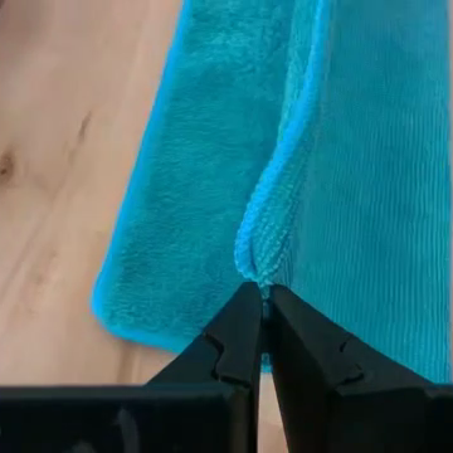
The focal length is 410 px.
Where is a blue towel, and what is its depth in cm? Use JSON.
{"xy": [344, 73], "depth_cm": 21.2}
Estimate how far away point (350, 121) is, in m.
0.20
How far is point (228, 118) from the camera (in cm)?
19.7
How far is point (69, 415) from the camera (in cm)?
3.5
